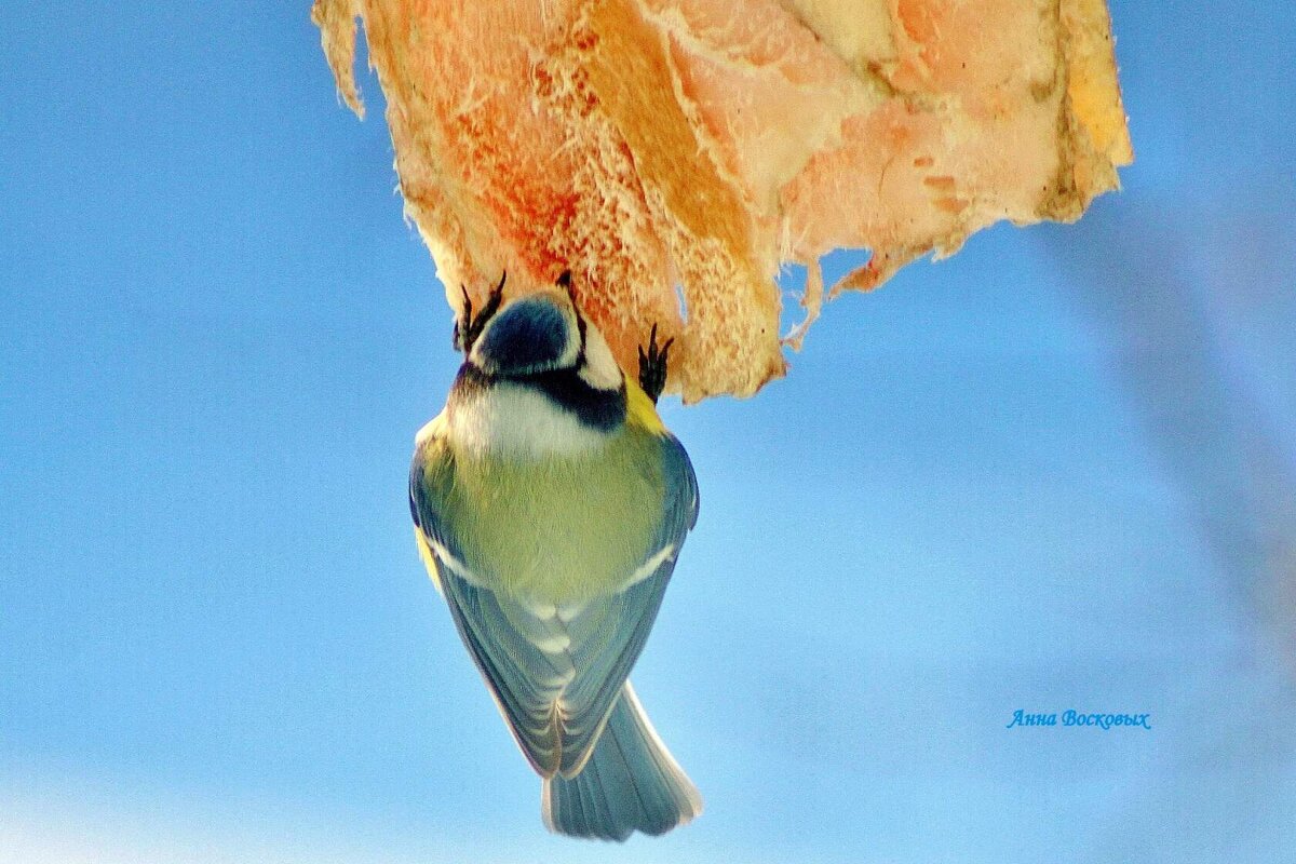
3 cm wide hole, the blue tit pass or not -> Nope.
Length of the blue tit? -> Somewhere around 10.8 cm.
